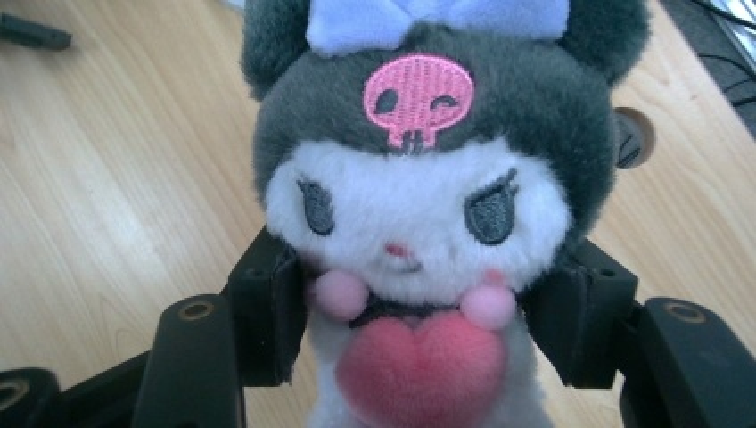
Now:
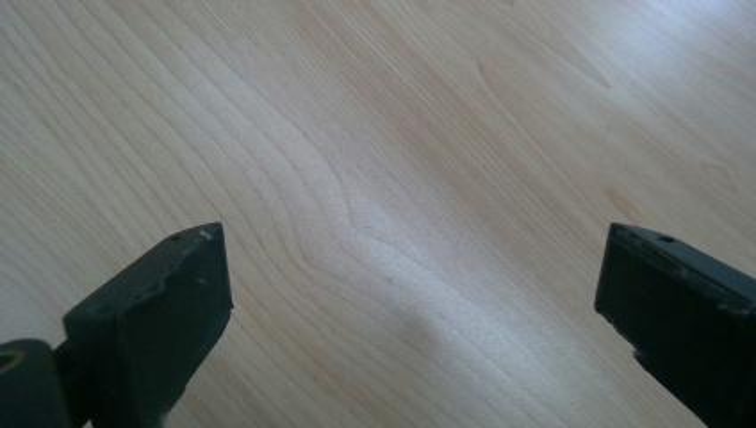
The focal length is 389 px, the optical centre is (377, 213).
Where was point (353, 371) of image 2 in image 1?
out of view
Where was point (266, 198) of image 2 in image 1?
[304, 381]
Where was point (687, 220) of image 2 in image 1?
out of view
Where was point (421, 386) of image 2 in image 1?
out of view
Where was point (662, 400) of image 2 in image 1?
out of view
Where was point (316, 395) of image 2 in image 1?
out of view
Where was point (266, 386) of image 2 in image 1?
out of view
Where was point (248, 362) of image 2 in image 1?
out of view
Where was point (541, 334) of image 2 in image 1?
out of view
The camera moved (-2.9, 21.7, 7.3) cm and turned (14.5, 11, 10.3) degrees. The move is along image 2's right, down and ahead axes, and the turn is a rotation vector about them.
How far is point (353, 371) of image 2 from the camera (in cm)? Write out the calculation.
Same point in image 1: out of view, so can't triangulate
Estimated depth: about 15.1 cm
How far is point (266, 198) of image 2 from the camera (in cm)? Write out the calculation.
Same point in image 1: (304, 381)
Lens distortion: small
Corrected for the turn = (304, 381) rotated by (-14.5, -11, -10.3) degrees = (252, 551)
Parallax in y = 551 - 198 = 353 px
Pixels from centre = 551 - 213 = 338 px
Depth = (focal length * move down - pixels from centre * move ahead) / parallax = (389 * 21.7 - 338 * 7.3) / 353 = (8441.3 - 2467.4) / 353 = 5973.9 / 353 = 16.9 cm
